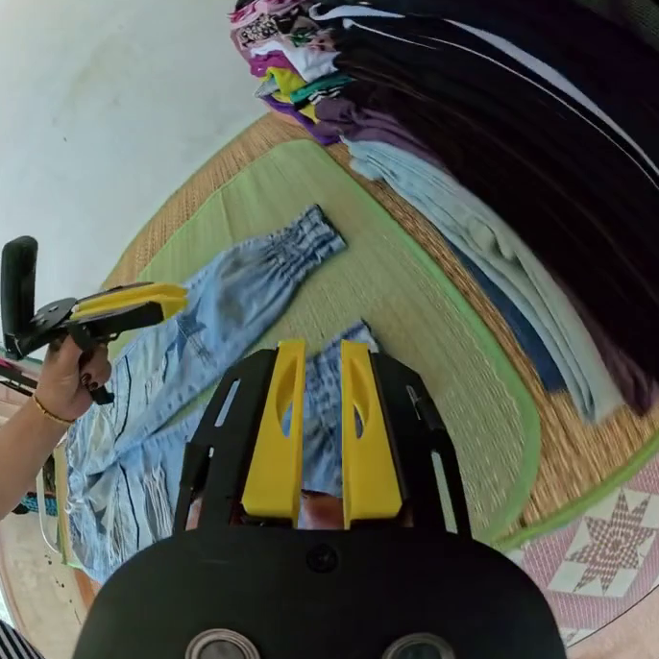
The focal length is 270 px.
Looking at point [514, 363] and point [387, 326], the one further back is point [387, 326].
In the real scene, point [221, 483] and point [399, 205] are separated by 11.3 in, point to point.
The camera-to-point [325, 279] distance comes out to 10.7 in.
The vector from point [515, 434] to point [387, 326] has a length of 5.1 in.
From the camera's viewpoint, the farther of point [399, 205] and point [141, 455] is point [141, 455].
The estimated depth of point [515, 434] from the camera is 5.7 in.
